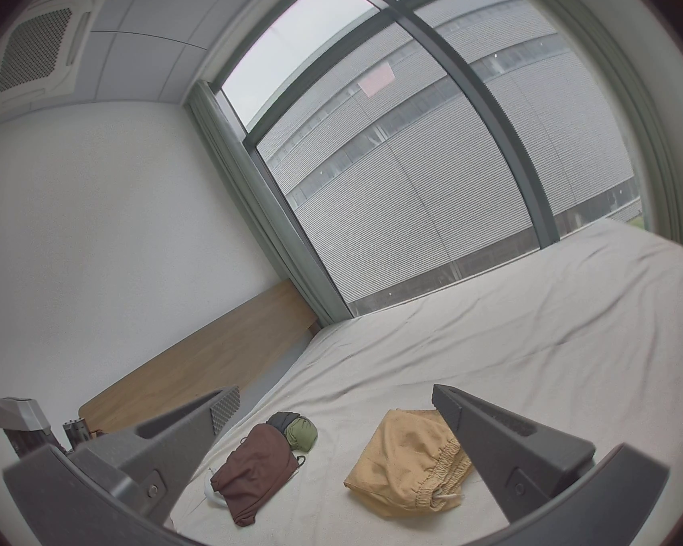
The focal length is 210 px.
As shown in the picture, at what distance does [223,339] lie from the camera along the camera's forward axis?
3.256ft

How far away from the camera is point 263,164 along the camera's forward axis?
1.518m

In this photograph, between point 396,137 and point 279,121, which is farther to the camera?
point 279,121

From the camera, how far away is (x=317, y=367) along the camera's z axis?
1010mm

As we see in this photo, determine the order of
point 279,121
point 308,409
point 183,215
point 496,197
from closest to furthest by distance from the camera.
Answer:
point 308,409 < point 496,197 < point 183,215 < point 279,121

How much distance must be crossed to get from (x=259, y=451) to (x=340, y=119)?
1736mm

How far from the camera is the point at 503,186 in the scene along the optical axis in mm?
946

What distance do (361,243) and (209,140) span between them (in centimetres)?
154.5

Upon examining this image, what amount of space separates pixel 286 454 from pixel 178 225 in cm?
136.6

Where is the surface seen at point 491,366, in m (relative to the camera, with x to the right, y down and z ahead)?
(0.415, 0.249, 0.463)

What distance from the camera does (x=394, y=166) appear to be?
3.821 ft

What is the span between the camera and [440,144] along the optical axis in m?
1.018

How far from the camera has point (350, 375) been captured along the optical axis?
80.0 cm

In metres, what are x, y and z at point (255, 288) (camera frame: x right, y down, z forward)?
(-0.606, 0.105, 1.390)

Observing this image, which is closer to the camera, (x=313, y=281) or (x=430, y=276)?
(x=430, y=276)

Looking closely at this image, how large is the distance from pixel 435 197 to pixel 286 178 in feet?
3.510

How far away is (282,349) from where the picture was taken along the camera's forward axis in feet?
4.056

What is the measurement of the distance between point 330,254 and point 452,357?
1095 mm

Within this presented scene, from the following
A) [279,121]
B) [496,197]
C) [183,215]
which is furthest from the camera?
[279,121]

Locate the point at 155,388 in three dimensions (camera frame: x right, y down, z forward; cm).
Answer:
(-81.5, 49.7, 62.7)

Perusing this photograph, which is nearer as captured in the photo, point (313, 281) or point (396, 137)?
point (396, 137)

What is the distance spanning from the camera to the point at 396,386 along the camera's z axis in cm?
61.0

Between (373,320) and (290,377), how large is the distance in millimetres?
587
